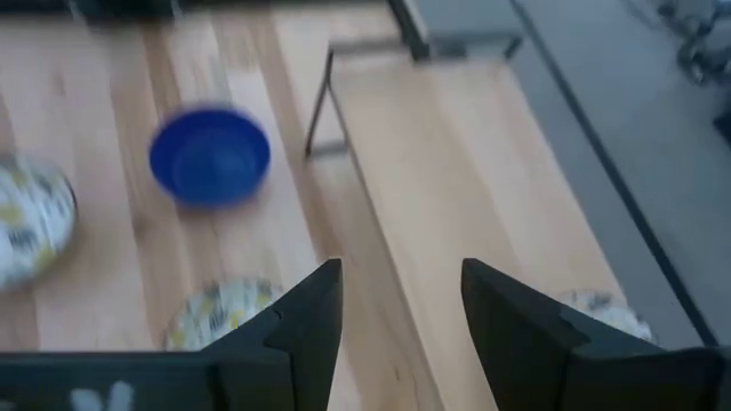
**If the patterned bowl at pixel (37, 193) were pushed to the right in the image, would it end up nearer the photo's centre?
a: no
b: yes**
b

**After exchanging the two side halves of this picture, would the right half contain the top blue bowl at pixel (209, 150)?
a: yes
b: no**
a

